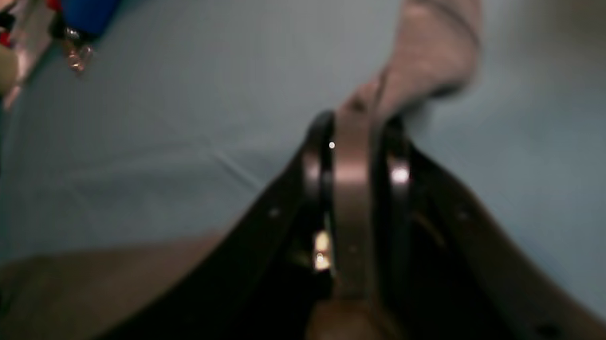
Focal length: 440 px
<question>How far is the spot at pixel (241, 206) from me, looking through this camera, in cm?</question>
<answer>31.5 cm.</answer>
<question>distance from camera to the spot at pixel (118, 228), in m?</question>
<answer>0.423 m.</answer>
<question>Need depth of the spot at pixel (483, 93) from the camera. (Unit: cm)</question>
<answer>20.1 cm.</answer>
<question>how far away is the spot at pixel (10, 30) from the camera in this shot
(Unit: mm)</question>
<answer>704 mm.</answer>
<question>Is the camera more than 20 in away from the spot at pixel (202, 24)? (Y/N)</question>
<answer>N.</answer>
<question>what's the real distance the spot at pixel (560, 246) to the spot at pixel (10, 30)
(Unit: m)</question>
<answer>0.789 m.</answer>
